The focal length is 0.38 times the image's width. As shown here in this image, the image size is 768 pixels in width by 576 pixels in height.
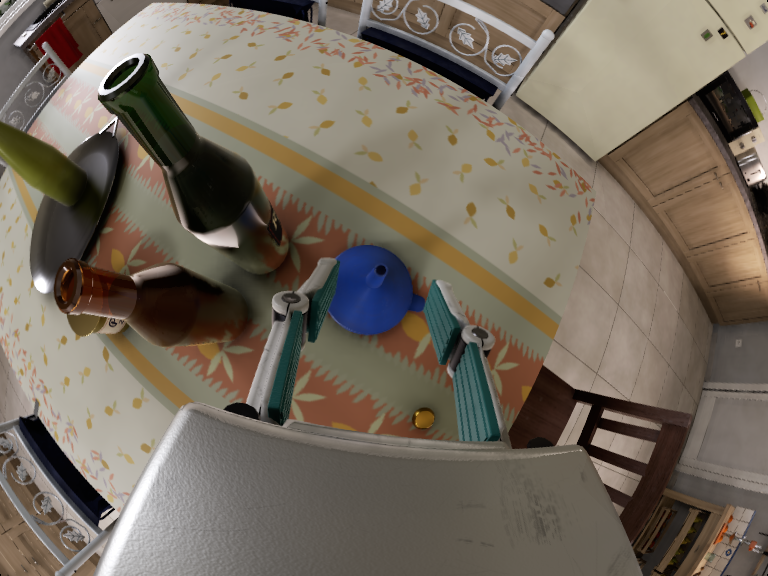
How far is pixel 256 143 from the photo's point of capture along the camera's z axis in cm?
37.5

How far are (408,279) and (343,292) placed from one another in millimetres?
89

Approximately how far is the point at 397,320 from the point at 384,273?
113 millimetres

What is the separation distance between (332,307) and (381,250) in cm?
9.5

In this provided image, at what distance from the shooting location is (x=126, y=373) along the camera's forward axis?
11.67 inches

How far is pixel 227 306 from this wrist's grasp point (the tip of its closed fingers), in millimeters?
190

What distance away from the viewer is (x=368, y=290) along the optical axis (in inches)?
11.79

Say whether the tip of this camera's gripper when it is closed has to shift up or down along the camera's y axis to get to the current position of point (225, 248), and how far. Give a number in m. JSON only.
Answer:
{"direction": "up", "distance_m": 0.041}

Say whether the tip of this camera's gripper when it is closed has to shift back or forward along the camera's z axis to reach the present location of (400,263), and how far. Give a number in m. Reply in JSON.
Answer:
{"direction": "forward", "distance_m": 0.195}

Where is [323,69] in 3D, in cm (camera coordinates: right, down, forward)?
(-11.0, -39.8, 41.2)

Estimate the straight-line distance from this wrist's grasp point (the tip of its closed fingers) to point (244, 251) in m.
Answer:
0.156

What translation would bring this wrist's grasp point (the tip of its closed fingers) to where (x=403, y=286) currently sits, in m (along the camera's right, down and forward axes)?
(0.024, -0.008, 0.175)

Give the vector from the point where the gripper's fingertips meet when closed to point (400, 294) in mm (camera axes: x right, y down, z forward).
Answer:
(20, 1, 168)

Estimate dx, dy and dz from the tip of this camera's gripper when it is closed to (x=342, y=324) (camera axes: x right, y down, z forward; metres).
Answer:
(-0.050, 0.038, 0.177)

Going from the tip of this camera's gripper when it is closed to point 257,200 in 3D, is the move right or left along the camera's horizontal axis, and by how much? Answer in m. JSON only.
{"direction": "left", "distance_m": 0.101}

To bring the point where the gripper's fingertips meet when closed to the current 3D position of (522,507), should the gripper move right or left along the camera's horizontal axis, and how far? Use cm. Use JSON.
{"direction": "right", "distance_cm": 2.6}

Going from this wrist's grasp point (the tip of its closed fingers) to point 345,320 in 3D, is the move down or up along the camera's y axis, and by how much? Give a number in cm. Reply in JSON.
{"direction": "down", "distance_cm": 3.2}

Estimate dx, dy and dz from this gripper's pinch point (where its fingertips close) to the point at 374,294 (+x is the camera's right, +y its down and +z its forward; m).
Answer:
(-0.010, 0.000, 0.131)

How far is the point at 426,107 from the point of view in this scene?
16.83 inches

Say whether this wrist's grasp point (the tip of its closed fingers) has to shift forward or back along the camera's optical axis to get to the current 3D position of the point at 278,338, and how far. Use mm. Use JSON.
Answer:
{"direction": "back", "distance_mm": 66}
